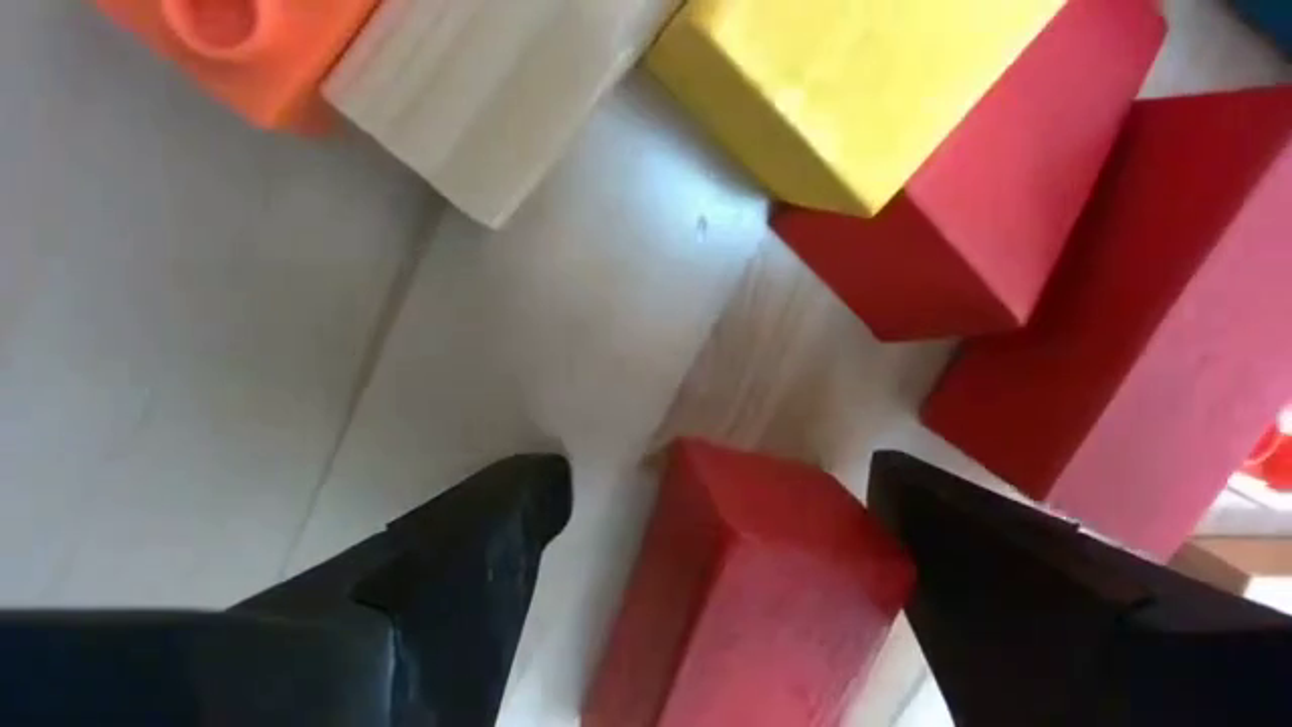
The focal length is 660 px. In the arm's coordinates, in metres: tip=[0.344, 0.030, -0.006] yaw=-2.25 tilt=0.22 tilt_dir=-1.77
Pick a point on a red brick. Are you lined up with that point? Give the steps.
Red brick: pixel (751, 586)
Going straight down, the gripper lands at: (717, 480)
Offset right in the picture ≈ -0.004 m
Offset up in the picture ≈ -0.002 m
Picture right, in the arm's axes = (cos(yaw), sin(yaw)) = (cos(-2.25), sin(-2.25)) = (-0.628, -0.778)
Picture up, in the arm's axes = (-sin(yaw), cos(yaw)) = (0.778, -0.628)
Move = offset right × picture right + offset up × picture up = -0.004 × (-0.628, -0.778) + (-0.002) × (0.778, -0.628) = (0.001, 0.004) m
New position = tip + move = (0.344, 0.030) + (0.001, 0.004) = (0.345, 0.034) m
Length of the move = √(0.001² + 0.004²) = 0.004 m
Lined up (within 0.02 m)? 0.004 < 0.02, so yes
